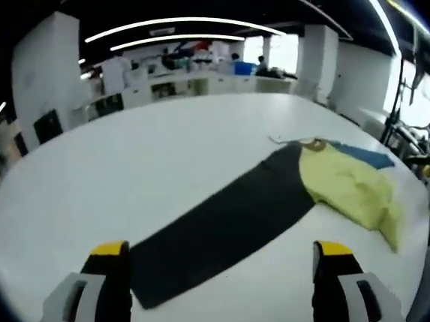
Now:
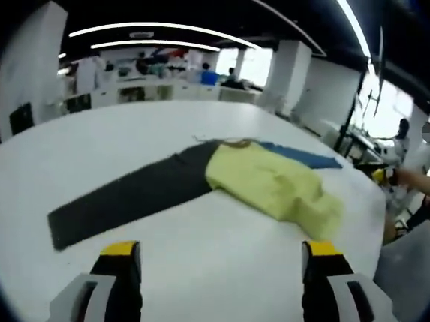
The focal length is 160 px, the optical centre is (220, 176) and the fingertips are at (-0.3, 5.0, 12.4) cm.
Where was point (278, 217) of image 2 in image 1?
[369, 226]
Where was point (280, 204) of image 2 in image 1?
[368, 214]
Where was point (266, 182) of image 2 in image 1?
[352, 190]
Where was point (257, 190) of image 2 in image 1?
[348, 200]
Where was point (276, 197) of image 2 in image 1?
[364, 207]
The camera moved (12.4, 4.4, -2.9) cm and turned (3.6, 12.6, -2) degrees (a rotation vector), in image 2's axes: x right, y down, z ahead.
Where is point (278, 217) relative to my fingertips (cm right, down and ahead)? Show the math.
Same point in image 1: (369, 226)
Lens distortion: too large to triangulate
Depth ~ 26.6 cm
Right of the camera ~ 10.5 cm
Down from the camera ~ 7.3 cm
From the fingertips = (right, down, depth) - fingertips = (10.5, 7.3, 26.6) - (-0.3, 5.0, 12.4) = (10.8, 2.3, 14.2) cm
Between the fingers? no
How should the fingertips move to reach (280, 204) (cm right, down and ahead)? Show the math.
Same point in image 1: (368, 214)
Lens distortion: too large to triangulate
Depth ~ 28.2 cm
Right of the camera ~ 11.3 cm
Down from the camera ~ 5.3 cm
From the fingertips = (right, down, depth) - fingertips = (11.3, 5.3, 28.2) - (-0.3, 5.0, 12.4) = (11.6, 0.3, 15.8) cm
Between the fingers? no
